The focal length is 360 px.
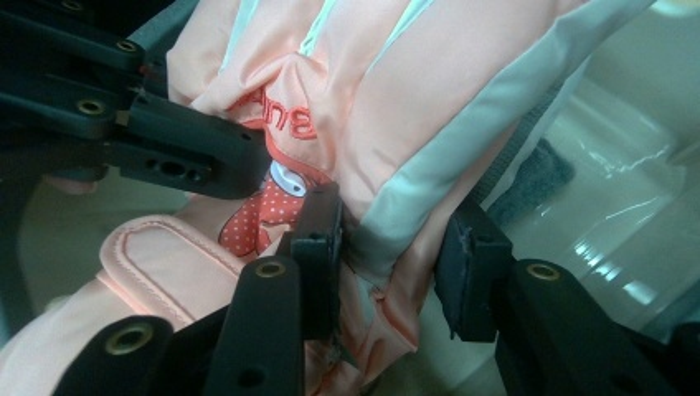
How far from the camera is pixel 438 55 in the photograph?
0.064m

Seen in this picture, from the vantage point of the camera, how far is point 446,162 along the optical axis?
6.9cm

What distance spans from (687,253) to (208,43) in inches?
8.08

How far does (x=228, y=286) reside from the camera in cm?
8.5

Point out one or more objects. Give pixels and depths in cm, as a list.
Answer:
- dark grey cloth (545,165): 17.2 cm
- glove (397,81): 7.0 cm

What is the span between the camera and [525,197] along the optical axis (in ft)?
0.561

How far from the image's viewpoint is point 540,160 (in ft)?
0.564

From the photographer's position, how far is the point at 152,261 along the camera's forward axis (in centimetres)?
8.6

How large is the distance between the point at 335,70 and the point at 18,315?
0.501 ft

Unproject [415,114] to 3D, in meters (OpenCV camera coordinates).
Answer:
(0.012, -0.016, 0.067)

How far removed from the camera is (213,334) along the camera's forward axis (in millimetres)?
62

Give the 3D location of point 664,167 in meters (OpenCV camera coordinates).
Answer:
(0.144, -0.014, 0.162)

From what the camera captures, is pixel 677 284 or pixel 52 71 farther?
pixel 677 284

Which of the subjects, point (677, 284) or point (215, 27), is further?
point (677, 284)

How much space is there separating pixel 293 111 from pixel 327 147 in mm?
12

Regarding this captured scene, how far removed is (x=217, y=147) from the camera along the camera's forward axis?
0.273 ft

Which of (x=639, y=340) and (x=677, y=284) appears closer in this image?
(x=639, y=340)
